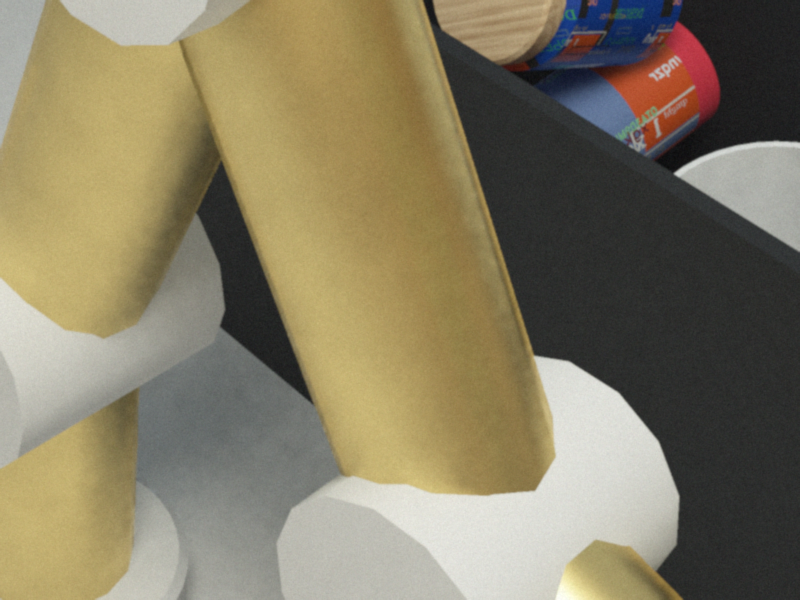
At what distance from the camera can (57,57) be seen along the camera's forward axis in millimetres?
420

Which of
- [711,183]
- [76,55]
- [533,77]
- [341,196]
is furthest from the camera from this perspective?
[533,77]

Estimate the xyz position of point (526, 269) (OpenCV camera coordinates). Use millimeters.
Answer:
(49, -12, 608)

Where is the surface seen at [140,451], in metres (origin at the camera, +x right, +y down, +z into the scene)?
(-0.119, 0.069, 0.716)

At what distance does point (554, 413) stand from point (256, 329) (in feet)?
1.108

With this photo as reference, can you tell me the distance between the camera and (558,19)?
0.664 metres

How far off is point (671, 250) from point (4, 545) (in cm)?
26.6

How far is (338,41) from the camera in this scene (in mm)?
373

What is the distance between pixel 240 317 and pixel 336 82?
0.405 meters

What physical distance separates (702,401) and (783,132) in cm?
28.0

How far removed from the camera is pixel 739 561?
585 millimetres

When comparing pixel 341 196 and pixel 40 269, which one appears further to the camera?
pixel 40 269

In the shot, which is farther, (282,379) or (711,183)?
(282,379)

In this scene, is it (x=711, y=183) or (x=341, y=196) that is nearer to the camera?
(x=341, y=196)

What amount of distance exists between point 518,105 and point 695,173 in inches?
3.68

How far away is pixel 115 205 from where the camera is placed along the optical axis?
44.8cm

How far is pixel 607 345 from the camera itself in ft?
1.941

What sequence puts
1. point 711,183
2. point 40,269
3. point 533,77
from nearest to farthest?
point 40,269
point 711,183
point 533,77

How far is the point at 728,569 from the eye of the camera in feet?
1.938

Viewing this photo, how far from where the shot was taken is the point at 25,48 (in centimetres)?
96.4

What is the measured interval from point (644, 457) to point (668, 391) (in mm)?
131

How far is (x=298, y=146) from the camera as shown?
381 millimetres

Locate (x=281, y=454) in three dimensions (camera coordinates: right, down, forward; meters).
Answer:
(-0.055, 0.072, 0.726)
